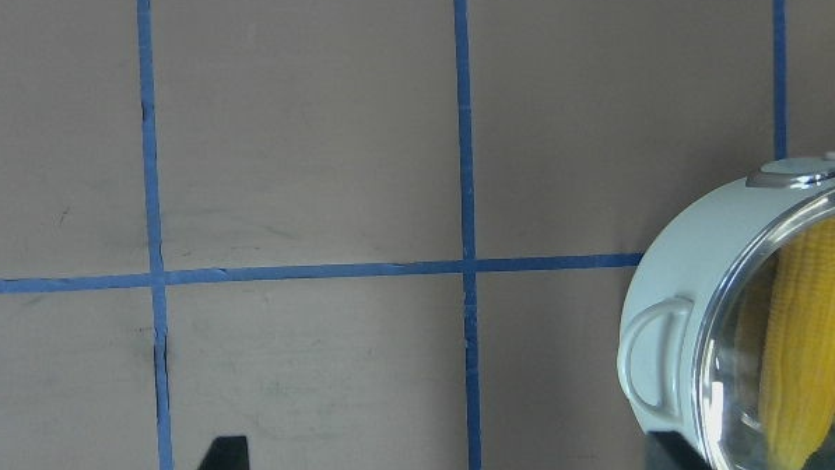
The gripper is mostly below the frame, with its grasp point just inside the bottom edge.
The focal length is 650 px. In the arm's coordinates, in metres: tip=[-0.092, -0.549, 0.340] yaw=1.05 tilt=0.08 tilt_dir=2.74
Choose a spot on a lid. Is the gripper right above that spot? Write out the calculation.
Lid: pixel (765, 354)
Where the gripper would land: (412, 279)
Error right in the image ≈ 0.238 m
Error up in the image ≈ -0.045 m
Image right, in the arm's axes = (cos(yaw), sin(yaw)) = (cos(1.05), sin(1.05)) = (0.498, 0.867)
Image up, in the arm's axes = (-sin(yaw), cos(yaw)) = (-0.867, 0.498)
Move = error right * image right + error up * image up = 0.238 * (0.498, 0.867) + (-0.045) * (-0.867, 0.498) = (0.158, 0.184) m
New position = tip + move = (-0.092, -0.549) + (0.158, 0.184) = (0.066, -0.365) m
Length of the move = sqrt(0.158^2 + 0.184^2) = 0.243 m
Lined up (within 0.02 m)? 0.243 >= 0.02, so no
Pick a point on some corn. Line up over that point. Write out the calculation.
Corn: pixel (796, 402)
Where the gripper would land: (412, 279)
Error right in the image ≈ 0.251 m
Error up in the image ≈ -0.074 m
Image right, in the arm's axes = (cos(yaw), sin(yaw)) = (cos(1.05), sin(1.05)) = (0.498, 0.867)
Image up, in the arm's axes = (-sin(yaw), cos(yaw)) = (-0.867, 0.498)
Move = error right * image right + error up * image up = 0.251 * (0.498, 0.867) + (-0.074) * (-0.867, 0.498) = (0.189, 0.181) m
New position = tip + move = (-0.092, -0.549) + (0.189, 0.181) = (0.097, -0.368) m
Length of the move = sqrt(0.189^2 + 0.181^2) = 0.262 m
Already lined up (within 0.02 m)? 0.262 >= 0.02, so no
